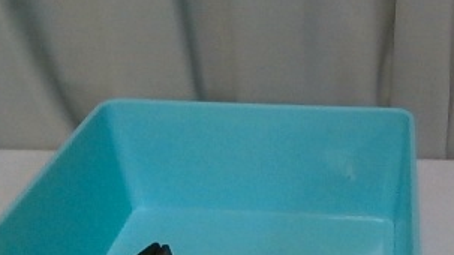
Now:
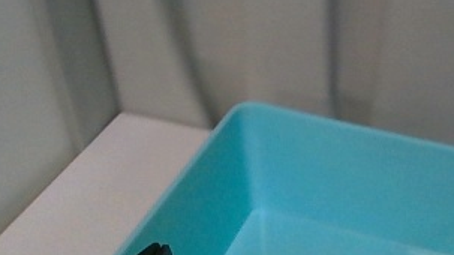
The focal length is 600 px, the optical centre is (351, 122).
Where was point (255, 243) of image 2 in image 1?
[138, 238]
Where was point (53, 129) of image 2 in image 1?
out of view
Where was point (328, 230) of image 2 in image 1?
[209, 216]
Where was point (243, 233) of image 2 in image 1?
[125, 231]
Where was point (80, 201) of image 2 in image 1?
out of view
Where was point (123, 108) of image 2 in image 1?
out of view
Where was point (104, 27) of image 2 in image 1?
out of view
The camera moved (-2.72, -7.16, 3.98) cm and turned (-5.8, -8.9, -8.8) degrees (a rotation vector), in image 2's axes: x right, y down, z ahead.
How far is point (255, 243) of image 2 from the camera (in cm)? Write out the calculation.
In image 1: (138, 238)
Lens distortion: small
Without the rotation = (138, 238) rotated by (5.8, 8.9, 8.8) degrees = (230, 148)
Shift in y = 148 − 243 = -95 px
Pixels from centre = 148 − 122 = 26 px
Depth = (focal length × move down − pixels from centre × move ahead) ÷ shift = (600 × (-7.16) − 26 × 3.98) ÷ (-95) = (-4296 − 103.48) ÷ (-95) = -4399.48 ÷ (-95) = 46.3 cm
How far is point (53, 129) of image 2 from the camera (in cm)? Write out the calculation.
In image 1: out of view, so can't triangulate
Estimated depth ≈ 49.8 cm
